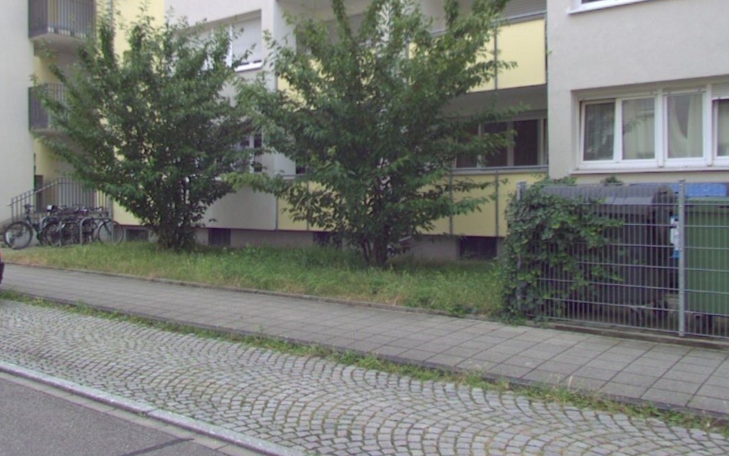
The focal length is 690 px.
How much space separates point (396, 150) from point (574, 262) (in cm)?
354

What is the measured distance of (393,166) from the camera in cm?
989

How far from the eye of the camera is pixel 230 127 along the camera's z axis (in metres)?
15.1

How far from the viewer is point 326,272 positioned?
10.5m

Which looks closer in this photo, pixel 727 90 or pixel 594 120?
pixel 727 90

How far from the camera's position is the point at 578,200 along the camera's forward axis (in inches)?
293

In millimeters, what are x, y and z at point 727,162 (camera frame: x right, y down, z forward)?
(5685, -1034, 11537)

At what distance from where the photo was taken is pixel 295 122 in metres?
10.7

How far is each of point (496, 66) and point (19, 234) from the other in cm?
1298

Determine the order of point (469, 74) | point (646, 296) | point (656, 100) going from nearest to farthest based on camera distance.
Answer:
1. point (646, 296)
2. point (469, 74)
3. point (656, 100)

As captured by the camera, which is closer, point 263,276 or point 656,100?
point 263,276

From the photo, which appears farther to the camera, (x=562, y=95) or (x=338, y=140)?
(x=562, y=95)

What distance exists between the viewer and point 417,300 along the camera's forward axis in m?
8.73

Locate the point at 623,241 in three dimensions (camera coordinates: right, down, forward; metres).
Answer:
(2.57, 0.12, 7.26)

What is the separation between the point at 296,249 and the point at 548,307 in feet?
23.6

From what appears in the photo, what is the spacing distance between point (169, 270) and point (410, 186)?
4384 mm

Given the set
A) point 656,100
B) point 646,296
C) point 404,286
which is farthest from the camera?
point 656,100

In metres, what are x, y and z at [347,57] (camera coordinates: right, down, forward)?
(-0.25, -2.42, 9.95)

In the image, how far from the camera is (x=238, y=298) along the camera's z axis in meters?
9.76

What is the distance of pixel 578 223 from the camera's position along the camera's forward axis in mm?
7441

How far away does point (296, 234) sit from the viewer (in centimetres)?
1652

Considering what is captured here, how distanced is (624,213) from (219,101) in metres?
9.19

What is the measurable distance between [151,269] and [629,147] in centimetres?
872
